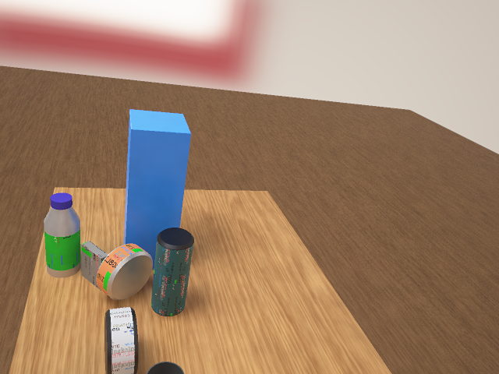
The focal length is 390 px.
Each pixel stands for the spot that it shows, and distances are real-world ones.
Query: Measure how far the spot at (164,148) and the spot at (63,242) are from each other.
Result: 21.5 cm
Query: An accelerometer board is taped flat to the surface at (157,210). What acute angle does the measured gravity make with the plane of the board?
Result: 0 deg
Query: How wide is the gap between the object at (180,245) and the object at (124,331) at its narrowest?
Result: 5.8 cm
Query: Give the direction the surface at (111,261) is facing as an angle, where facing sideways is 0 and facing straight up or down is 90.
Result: 51 deg
